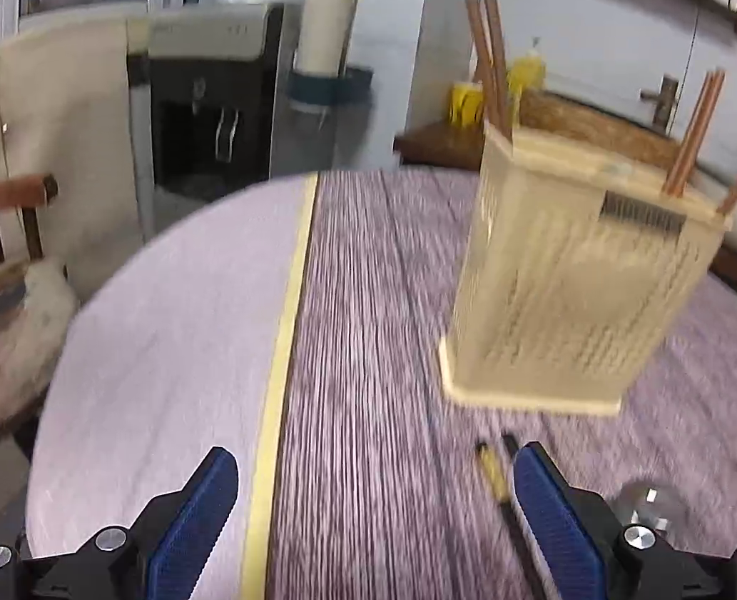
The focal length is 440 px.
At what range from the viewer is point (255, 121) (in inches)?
27.77

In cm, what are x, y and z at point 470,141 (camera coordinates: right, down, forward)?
(21.7, -34.5, 88.3)

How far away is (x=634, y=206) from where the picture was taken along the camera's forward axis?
0.575 feet

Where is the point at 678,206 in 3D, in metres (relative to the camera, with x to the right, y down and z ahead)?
(0.152, -0.049, 0.172)

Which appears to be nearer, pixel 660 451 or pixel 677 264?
pixel 677 264

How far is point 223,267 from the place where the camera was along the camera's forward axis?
1.152ft

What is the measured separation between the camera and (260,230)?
16.14 inches

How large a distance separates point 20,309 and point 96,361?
1.052 ft

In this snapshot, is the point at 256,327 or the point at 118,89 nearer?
the point at 256,327

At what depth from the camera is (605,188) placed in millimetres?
173

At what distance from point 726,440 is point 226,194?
879mm

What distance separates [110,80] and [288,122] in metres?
0.39

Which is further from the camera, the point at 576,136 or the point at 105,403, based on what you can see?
the point at 576,136

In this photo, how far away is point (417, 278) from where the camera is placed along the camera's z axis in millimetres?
372

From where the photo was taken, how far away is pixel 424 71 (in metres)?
0.85

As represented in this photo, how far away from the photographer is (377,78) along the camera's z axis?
845mm

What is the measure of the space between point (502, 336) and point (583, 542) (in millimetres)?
167

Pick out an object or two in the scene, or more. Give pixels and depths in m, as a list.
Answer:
- cream plastic utensil holder (576,291): 0.207 m
- steel spoon (647,498): 0.200 m
